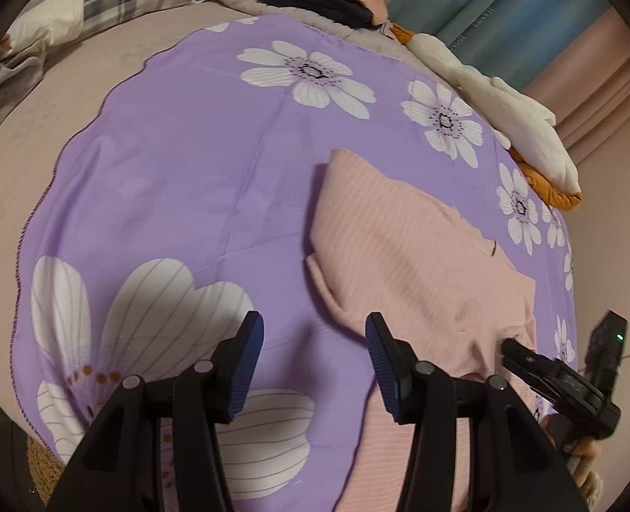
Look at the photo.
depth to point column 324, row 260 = 179 millimetres
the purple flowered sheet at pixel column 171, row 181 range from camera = 167 millimetres
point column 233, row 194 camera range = 188 millimetres
